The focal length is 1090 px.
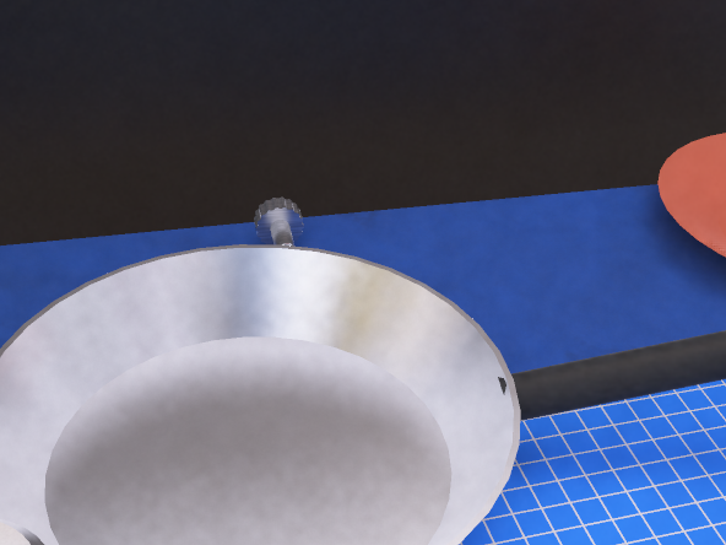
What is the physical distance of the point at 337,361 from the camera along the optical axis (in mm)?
564

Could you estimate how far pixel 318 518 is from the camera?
0.476m

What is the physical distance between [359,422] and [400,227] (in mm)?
187

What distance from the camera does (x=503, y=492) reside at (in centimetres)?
49.7

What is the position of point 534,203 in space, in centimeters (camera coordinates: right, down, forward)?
(11.1, -4.5, 71.1)

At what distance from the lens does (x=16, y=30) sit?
2.295 ft

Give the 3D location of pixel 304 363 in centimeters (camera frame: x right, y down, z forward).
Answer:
(-3.0, 4.7, 56.1)

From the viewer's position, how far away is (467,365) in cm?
52.1

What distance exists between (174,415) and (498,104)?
0.392m

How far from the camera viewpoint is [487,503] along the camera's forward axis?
431 mm

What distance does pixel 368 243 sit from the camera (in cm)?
66.6

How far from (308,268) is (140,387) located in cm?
10.6

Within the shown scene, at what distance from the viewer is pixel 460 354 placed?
527 mm

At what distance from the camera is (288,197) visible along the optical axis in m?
0.815

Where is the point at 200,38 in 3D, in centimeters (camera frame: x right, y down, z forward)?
(-10.8, -15.5, 73.0)
